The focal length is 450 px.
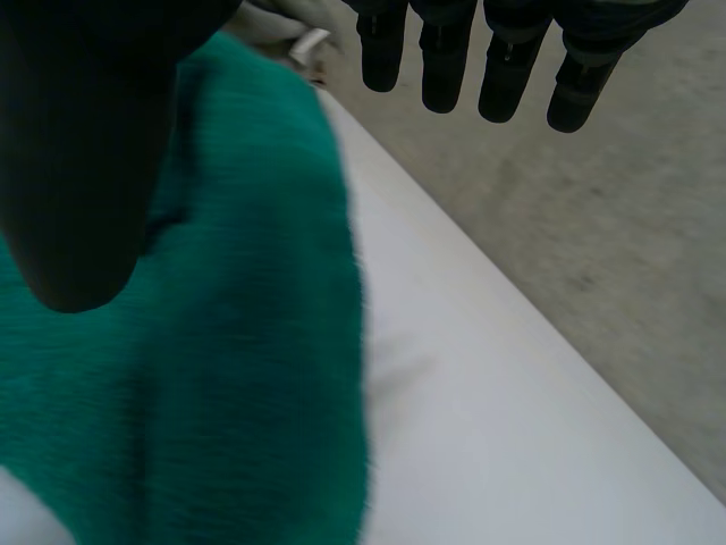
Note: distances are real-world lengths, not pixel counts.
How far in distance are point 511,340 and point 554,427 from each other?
112 millimetres

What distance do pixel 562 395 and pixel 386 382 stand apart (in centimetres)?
26.1

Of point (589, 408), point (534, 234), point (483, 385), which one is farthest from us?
point (534, 234)

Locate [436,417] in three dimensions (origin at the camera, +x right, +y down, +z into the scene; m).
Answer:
(0.054, 0.105, 0.315)

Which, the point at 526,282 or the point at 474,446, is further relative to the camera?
the point at 526,282

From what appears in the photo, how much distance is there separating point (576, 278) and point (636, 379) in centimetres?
14.9

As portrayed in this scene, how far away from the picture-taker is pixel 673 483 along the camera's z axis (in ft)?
1.594

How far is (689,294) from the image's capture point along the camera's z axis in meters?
0.538

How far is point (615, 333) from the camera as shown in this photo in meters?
0.588

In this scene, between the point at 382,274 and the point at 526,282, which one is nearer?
the point at 382,274

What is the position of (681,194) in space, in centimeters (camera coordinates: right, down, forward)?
(38.9, -9.0, 53.5)

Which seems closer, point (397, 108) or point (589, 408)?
point (589, 408)

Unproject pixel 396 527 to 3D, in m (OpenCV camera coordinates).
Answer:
(0.019, 0.135, 0.231)

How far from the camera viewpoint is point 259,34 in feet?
1.608

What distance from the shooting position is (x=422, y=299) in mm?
434

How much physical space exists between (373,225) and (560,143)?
311 mm

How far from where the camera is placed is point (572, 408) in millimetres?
464

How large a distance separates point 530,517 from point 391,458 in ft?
0.379

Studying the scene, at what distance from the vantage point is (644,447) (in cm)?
51.2

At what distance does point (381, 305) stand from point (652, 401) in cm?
42.8

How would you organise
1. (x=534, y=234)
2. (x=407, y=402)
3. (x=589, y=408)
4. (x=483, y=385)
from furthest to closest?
(x=534, y=234) → (x=589, y=408) → (x=483, y=385) → (x=407, y=402)

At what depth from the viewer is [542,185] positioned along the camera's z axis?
62.8cm

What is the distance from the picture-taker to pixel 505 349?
46.8 centimetres
